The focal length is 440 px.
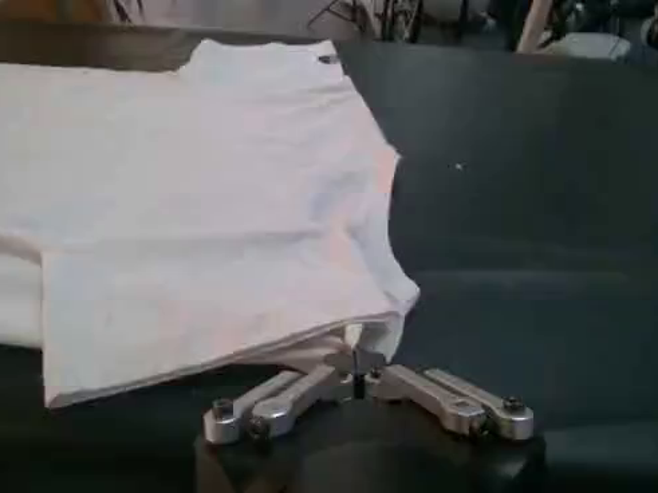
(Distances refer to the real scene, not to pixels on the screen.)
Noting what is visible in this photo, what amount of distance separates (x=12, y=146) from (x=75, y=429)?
0.30 meters

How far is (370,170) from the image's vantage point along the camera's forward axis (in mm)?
373

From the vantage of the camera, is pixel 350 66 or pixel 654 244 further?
pixel 350 66

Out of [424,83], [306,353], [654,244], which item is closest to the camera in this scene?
[306,353]

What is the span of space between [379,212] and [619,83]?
453 millimetres

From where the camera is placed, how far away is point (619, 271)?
30.6 cm

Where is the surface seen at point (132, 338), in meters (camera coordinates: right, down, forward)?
(-0.110, 0.051, 0.242)

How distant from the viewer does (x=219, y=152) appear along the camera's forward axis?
0.39 metres

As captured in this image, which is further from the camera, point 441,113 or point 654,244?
point 441,113

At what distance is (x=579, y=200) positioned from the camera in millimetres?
370

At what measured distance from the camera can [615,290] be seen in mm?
292

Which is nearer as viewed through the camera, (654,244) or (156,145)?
(654,244)

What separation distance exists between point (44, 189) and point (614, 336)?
0.42 meters

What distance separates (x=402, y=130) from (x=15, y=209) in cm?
34.2

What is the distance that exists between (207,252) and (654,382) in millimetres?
279

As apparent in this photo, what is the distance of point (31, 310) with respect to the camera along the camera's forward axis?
0.840 ft

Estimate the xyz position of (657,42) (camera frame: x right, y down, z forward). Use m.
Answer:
(1.176, -0.731, 1.544)

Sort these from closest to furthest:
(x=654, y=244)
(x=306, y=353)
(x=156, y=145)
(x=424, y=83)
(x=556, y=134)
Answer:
(x=306, y=353) → (x=654, y=244) → (x=156, y=145) → (x=556, y=134) → (x=424, y=83)

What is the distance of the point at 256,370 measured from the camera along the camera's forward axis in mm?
234

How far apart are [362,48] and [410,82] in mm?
115

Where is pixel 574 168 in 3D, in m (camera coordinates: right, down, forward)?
(0.231, -0.074, 0.408)

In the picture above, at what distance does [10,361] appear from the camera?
0.776ft

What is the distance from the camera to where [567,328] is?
26.6 centimetres
